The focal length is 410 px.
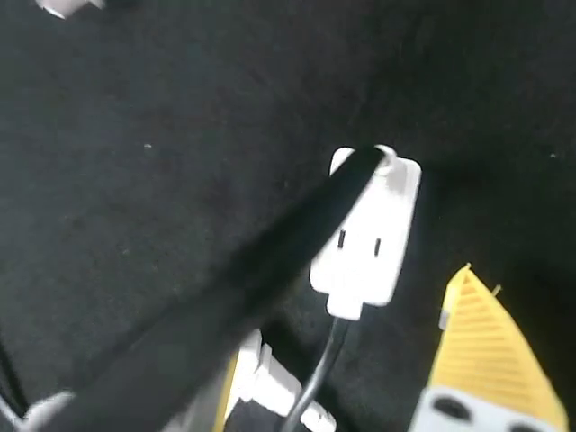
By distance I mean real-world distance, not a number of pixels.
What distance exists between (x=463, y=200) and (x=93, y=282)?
15.1cm

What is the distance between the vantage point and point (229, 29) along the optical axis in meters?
0.159

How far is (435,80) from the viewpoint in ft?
0.483

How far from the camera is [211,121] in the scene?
16.1cm

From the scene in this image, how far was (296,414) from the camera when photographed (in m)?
0.152

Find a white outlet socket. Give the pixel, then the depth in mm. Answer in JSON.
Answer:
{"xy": [364, 234], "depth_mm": 129}

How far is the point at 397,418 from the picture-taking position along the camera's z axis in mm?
158

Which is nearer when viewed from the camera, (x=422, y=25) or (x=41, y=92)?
(x=422, y=25)

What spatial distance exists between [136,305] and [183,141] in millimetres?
71

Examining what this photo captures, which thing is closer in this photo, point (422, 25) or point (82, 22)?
point (422, 25)

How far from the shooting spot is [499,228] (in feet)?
0.481

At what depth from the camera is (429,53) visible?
0.482ft

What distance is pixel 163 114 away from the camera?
164mm

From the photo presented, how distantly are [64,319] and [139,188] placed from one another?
6.7 cm

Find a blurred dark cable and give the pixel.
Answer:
[226,280]

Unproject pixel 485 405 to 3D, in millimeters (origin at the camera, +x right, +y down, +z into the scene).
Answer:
(51, 48, 102)

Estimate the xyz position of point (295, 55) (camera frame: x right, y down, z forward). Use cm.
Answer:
(0.6, -5.9, 15.5)

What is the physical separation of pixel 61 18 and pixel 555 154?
197 millimetres
